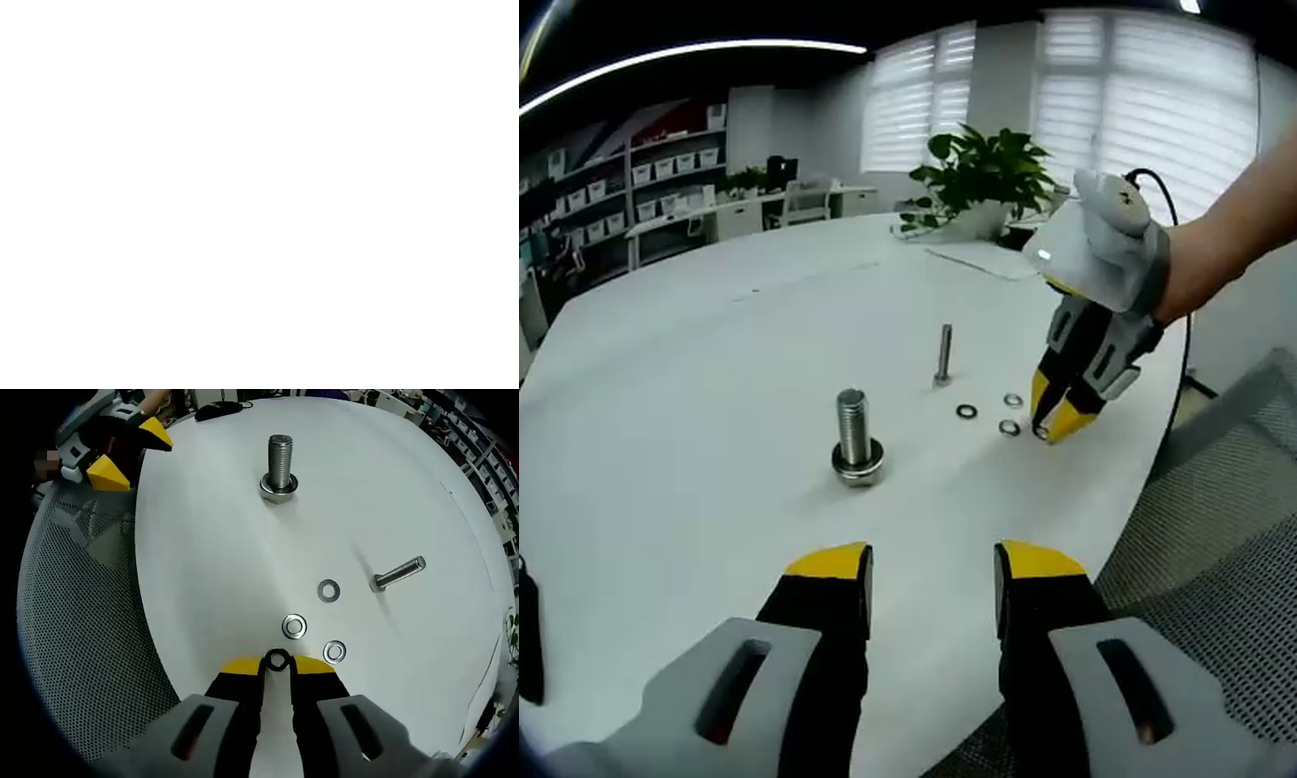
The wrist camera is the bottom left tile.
Point (251, 513) appears at a camera distance of 15.6 centimetres.
The slimmer bolt at pixel (397, 574) appears at a camera distance of 9.8 centimetres.
The threaded stud at pixel (280, 466) appears at a camera distance of 11.6 centimetres.
Point (204, 507) appears at a camera distance of 16.1 centimetres.
